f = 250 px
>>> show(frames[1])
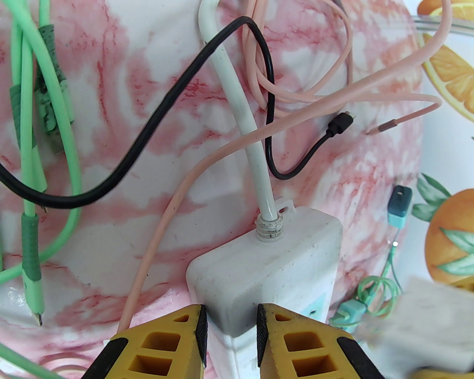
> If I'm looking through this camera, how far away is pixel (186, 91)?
8.3 cm
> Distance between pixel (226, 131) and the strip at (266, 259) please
5.2 cm
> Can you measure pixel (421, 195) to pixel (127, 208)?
61.3 cm
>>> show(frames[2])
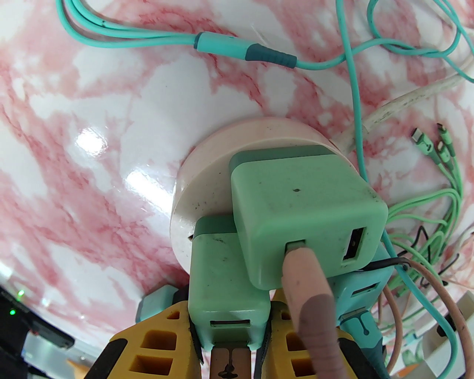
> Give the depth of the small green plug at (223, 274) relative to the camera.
7.8 cm
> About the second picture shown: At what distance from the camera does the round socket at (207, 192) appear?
10.2 cm
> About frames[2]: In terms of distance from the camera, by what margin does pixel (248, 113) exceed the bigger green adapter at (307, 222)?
5.6 cm
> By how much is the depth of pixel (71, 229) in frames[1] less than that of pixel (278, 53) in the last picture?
2.7 cm
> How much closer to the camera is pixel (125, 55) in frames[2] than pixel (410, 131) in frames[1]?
19.8 cm
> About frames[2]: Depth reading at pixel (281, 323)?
7.2 cm
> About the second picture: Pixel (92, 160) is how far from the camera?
12.3 cm
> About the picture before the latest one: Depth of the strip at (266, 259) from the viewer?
9.4 cm
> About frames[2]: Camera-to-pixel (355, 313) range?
10.9 cm
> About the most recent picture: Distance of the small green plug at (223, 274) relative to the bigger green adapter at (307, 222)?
3.3 cm
